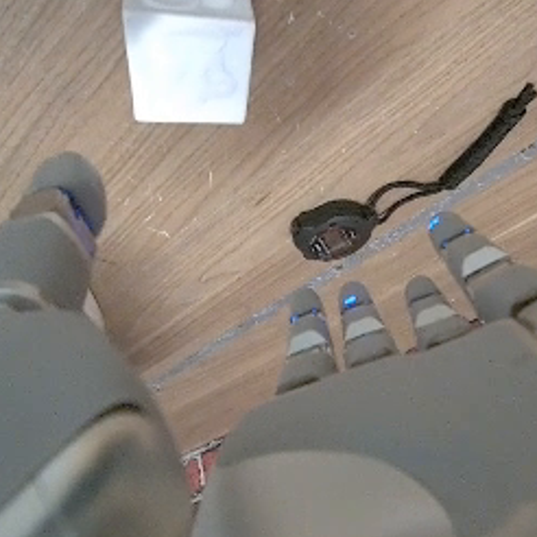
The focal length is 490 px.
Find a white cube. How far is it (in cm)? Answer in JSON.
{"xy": [188, 9], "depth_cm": 19.5}
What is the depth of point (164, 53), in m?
0.199
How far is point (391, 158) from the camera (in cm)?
36.1
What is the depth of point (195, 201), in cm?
36.0
